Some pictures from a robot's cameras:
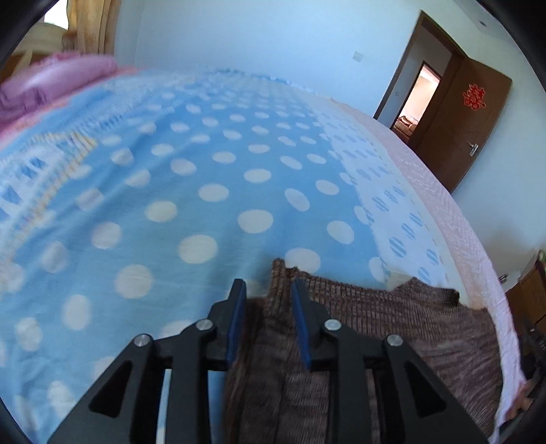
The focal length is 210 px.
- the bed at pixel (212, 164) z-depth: 24 cm
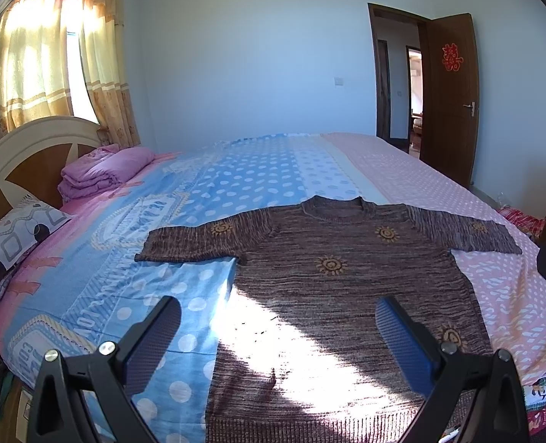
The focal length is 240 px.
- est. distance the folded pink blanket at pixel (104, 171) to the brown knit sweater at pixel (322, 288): 119 cm
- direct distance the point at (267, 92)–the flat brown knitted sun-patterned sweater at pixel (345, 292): 230 cm
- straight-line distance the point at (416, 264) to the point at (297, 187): 42 cm
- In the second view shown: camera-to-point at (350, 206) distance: 56 cm
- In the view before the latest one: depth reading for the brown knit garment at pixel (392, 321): 13 cm
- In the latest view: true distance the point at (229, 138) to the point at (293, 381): 242 cm
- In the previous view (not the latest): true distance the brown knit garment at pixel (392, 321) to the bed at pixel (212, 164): 25 cm
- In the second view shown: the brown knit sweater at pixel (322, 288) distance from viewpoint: 35 cm
